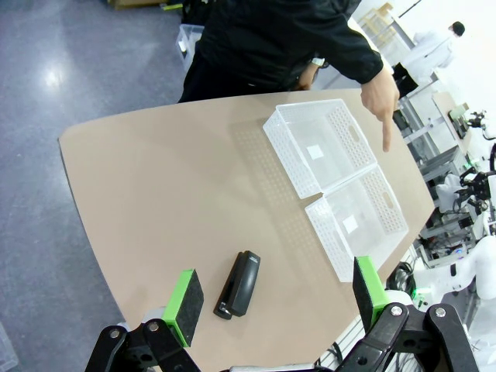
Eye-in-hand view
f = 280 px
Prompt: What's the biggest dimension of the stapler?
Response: It's about 123 mm long.

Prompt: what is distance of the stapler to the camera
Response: 426 mm, roughly.

